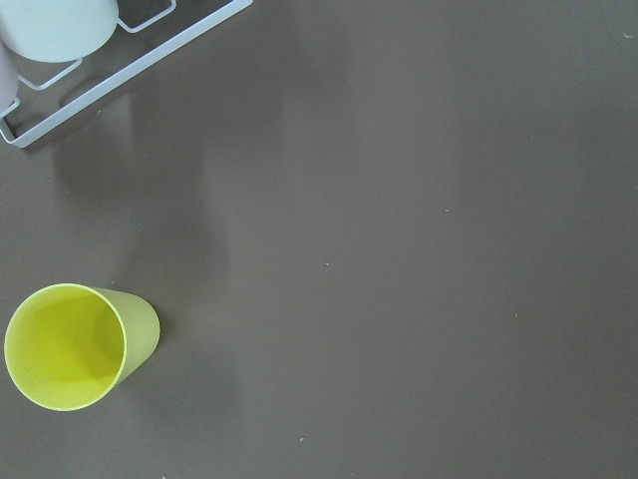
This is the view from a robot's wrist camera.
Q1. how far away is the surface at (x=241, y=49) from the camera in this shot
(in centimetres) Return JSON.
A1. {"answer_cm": 37.3}

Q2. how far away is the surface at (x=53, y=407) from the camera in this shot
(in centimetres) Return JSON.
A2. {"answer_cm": 27.4}

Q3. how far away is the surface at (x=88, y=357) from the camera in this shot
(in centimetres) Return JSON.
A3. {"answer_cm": 33.8}

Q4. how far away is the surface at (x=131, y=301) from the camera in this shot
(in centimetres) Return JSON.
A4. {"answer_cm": 32.3}

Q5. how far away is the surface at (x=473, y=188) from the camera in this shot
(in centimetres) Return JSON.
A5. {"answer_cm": 36.0}

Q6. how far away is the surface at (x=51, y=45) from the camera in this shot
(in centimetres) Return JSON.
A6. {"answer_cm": 27.7}

